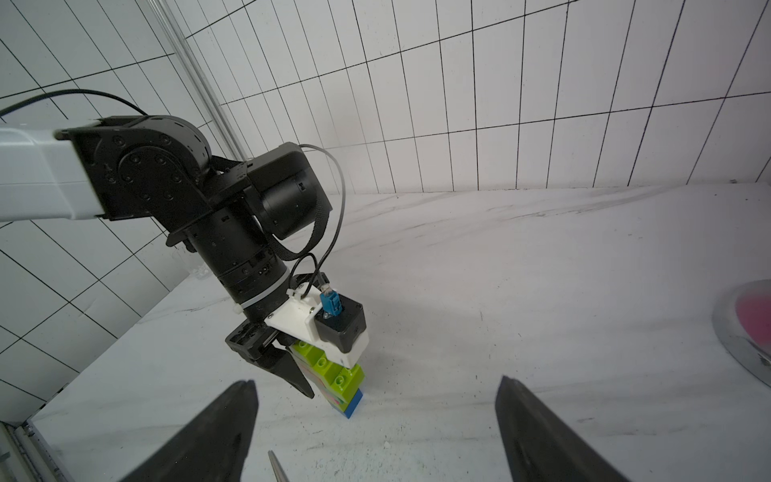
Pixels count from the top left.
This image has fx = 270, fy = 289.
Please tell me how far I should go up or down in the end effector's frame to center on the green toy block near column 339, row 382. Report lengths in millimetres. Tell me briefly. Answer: It's 169mm down.
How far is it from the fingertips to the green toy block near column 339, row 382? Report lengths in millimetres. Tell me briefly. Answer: Distance is 219mm.
